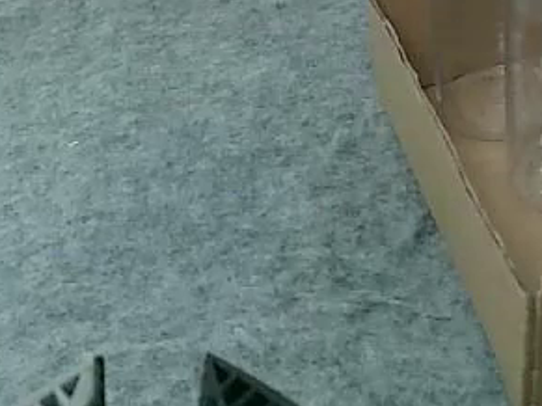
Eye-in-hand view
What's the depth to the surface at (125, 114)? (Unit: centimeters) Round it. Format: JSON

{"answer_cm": 42}

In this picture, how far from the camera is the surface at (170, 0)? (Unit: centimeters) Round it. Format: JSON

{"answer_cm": 49}

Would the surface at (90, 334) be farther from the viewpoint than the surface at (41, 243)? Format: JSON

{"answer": false}

